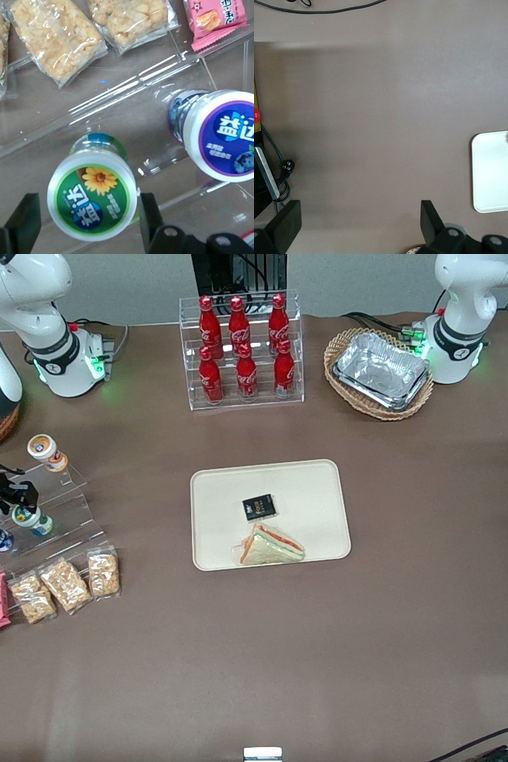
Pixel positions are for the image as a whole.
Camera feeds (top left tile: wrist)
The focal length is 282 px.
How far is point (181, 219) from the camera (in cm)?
33.6
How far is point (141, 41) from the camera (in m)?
0.278
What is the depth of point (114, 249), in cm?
34.2
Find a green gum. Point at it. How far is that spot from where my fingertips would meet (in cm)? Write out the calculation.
Where the fingertips would meet: pixel (91, 204), depth ≈ 15.5 cm
Green gum: pixel (91, 195), depth ≈ 16.6 cm
Ahead = object depth − fingertip depth = 16.6 − 15.5 = 1.1 cm
Right of the fingertips ≈ -0.1 cm
Down from the fingertips ≈ -0.1 cm
Distance = √(ahead² + right² + down²) = √(1.1² + (-0.1)² + (-0.1)²) = 1.1 cm
